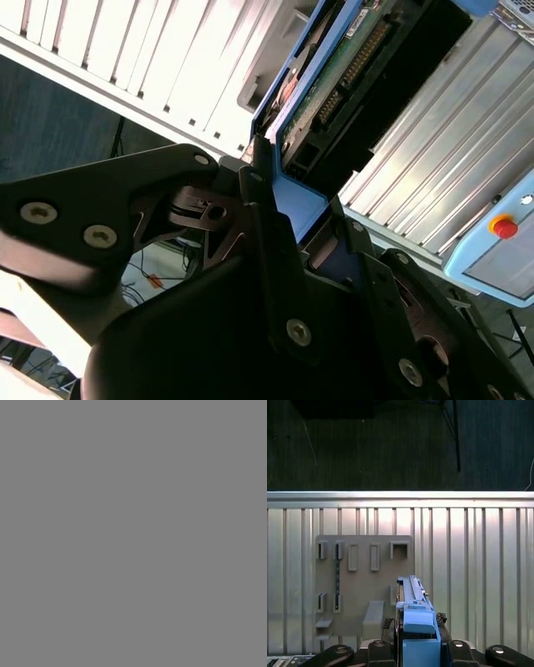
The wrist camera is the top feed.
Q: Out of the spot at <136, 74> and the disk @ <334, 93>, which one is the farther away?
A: The spot at <136, 74>
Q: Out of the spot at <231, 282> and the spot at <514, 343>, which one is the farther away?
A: The spot at <514, 343>
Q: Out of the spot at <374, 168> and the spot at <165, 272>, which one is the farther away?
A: The spot at <165, 272>
